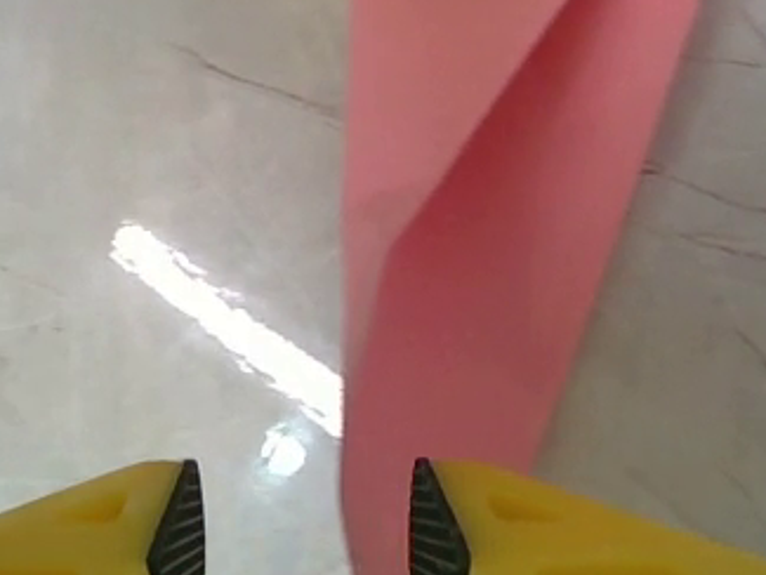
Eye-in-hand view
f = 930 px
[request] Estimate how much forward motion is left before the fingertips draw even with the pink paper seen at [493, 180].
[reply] Estimated 2.9 cm.
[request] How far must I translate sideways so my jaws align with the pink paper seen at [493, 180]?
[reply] My estimate is 2.2 cm to the right.
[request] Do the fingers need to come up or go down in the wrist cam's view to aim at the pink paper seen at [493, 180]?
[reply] Move the hand up.
